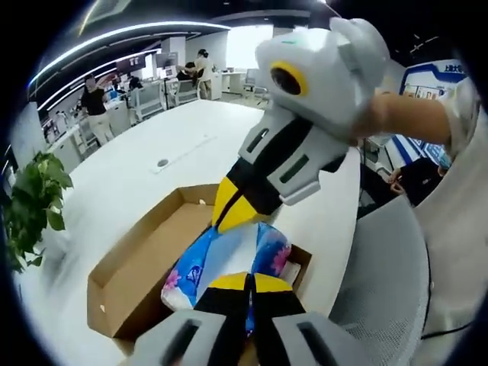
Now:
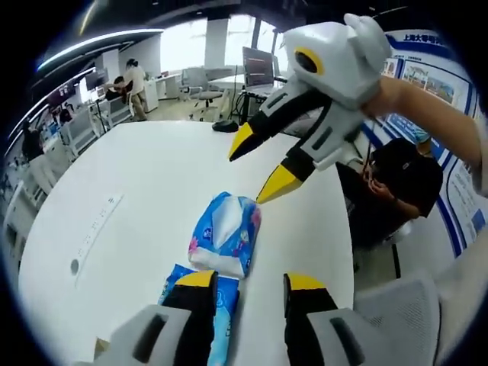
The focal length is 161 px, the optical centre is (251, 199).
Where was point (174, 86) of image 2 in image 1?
[238, 82]
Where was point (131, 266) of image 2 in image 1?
[220, 165]
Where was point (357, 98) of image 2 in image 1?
moved
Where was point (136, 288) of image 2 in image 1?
[221, 174]
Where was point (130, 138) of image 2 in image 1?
[214, 109]
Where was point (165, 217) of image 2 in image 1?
hidden
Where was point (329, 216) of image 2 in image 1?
[346, 175]
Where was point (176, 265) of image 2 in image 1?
hidden
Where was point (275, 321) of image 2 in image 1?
[304, 206]
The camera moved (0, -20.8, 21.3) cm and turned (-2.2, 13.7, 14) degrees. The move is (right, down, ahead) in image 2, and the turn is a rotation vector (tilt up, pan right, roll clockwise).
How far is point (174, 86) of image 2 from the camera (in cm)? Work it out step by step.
Match in image 1: (238, 82)
Lens distortion: too large to triangulate
Depth ≈ 302.6 cm
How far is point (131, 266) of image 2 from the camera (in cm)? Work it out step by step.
Match in image 1: (220, 165)
Lens distortion: too large to triangulate
Depth ≈ 22.0 cm
